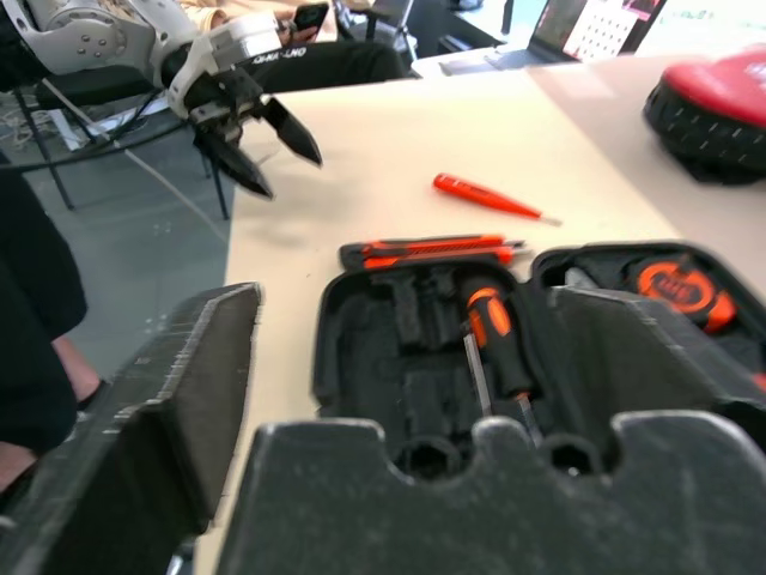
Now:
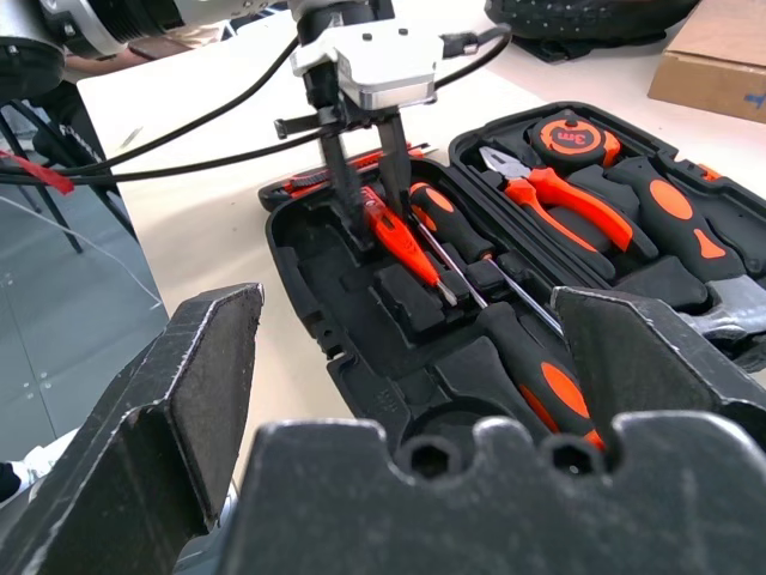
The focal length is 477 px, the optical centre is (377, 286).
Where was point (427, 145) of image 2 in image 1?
[522, 244]
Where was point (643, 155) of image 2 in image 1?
[754, 337]
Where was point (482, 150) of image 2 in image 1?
[569, 272]
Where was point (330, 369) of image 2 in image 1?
hidden
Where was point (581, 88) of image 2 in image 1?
[723, 225]
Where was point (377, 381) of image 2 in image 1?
hidden
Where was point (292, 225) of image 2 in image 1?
[353, 293]
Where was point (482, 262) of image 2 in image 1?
[512, 403]
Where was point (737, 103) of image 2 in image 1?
out of view
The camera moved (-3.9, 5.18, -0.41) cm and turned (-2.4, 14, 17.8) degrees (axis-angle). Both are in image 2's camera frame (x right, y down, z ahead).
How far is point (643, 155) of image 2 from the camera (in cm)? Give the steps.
Same point in image 1: (754, 337)
Lens distortion: small
Corrected for the turn = (754, 337) rotated by (2.4, -14, -17.8) degrees = (589, 227)
Disparity in y = 227 − 155 = 72 px
Pixels from centre = 227 − 286 = -59 px
Depth = (focal length × move down − pixels from centre × move ahead) ÷ disparity = (477 × 5.18 − (-59) × (-0.41)) ÷ 72 = (2470.86 − 24.19) ÷ 72 = 2446.67 ÷ 72 = 34.0 cm
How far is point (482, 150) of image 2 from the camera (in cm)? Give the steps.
Same point in image 1: (569, 272)
Lens distortion: small
Corrected for the turn = (569, 272) rotated by (2.4, -14, -17.8) degrees = (430, 216)
Disparity in y = 216 − 150 = 66 px
Pixels from centre = 216 − 286 = -70 px
Depth = (focal length × move down − pixels from centre × move ahead) ÷ disparity = (477 × 5.18 − (-70) × (-0.41)) ÷ 66 = (2470.86 − 28.7) ÷ 66 = 2442.16 ÷ 66 = 37.0 cm
